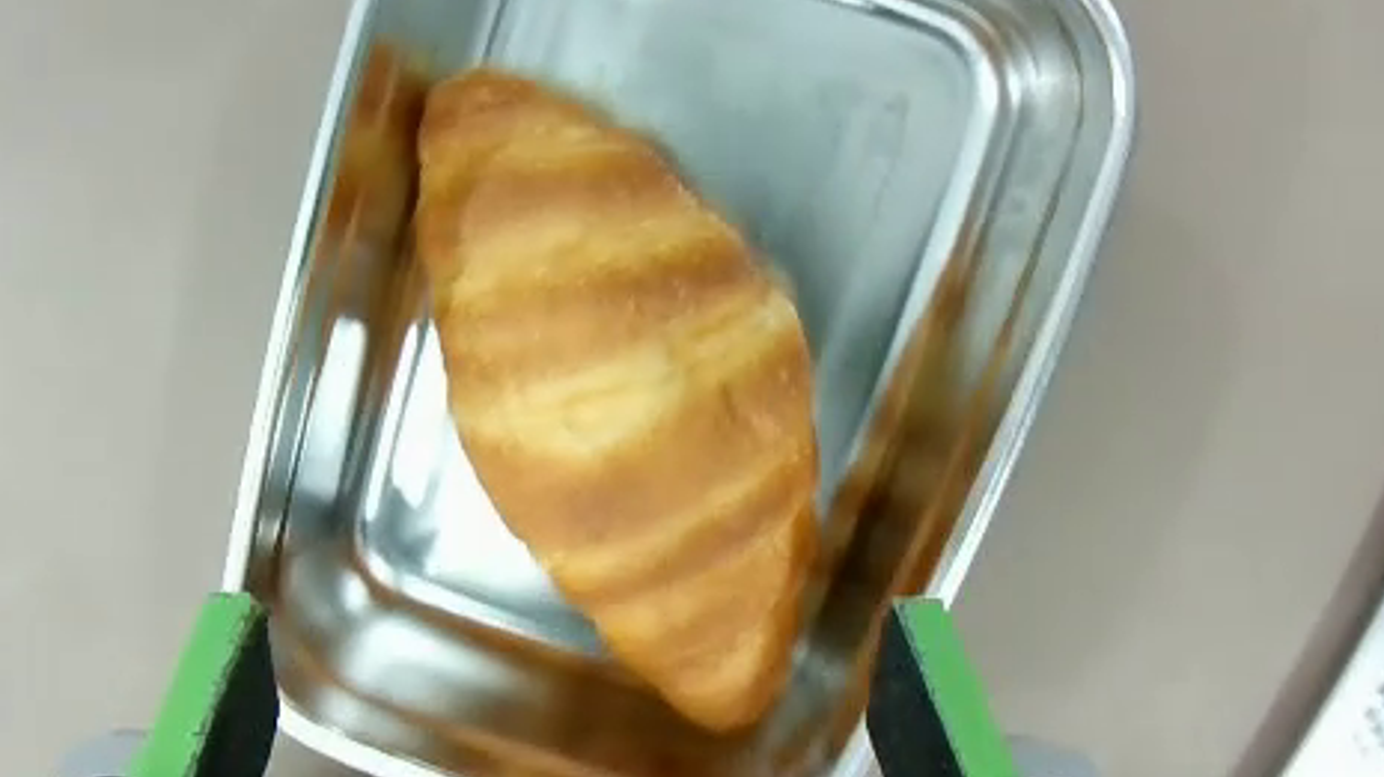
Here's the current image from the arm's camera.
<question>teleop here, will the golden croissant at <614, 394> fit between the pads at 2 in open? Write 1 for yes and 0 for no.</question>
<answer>0</answer>
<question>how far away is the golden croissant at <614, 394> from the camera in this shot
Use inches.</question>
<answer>Depth: 7.2 in.</answer>
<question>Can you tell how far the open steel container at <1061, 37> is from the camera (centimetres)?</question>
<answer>Close to 16.6 cm.</answer>
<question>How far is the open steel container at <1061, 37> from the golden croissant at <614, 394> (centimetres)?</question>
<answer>~9.7 cm</answer>
